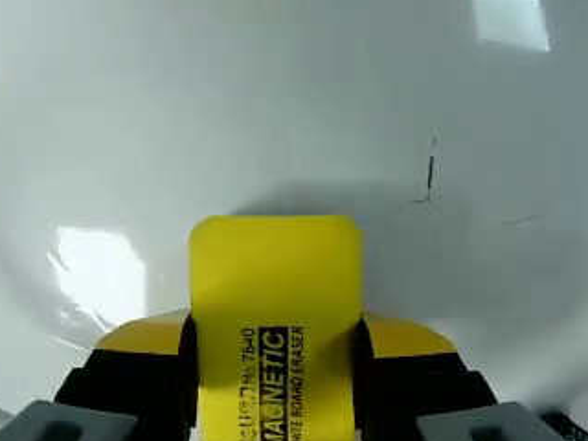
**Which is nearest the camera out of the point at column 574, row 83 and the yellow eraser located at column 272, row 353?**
the yellow eraser located at column 272, row 353

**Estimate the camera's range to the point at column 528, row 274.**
14.1 centimetres

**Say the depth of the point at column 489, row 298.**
14.1 centimetres

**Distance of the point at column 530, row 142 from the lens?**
13.9 centimetres

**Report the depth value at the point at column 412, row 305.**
14.0 centimetres

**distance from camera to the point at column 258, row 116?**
13.7 centimetres

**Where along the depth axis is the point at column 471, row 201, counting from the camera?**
13.9 centimetres

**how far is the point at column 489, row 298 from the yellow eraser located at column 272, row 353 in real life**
9.3 centimetres

